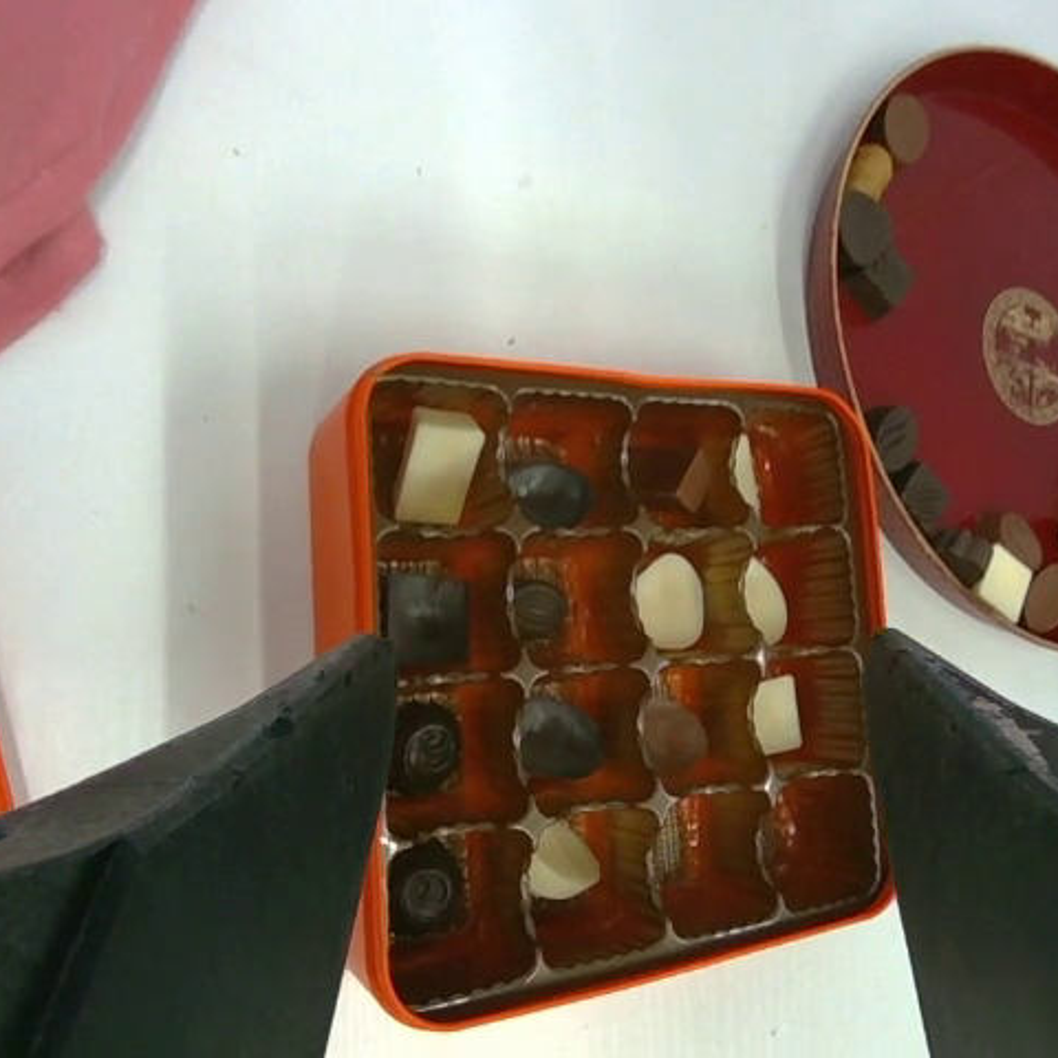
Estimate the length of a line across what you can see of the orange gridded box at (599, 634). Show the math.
Physical size: about 18.3 cm
Edges: (590, 371), (612, 988)
Apparent size = sqrt((612 - 590)^2 + (988 - 371)^2) = 617 px
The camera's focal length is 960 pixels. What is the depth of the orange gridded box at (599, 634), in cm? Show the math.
Depth = focal length * physical size / apparent size = 960 * 18.3 / 617 = 28.5 cm
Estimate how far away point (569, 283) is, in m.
0.357
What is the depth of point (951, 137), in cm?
47.3
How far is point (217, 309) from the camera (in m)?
0.294
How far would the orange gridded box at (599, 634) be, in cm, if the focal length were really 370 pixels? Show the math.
Depth = focal length * physical size / apparent size = 370 * 18.3 / 617 = 11.0 cm
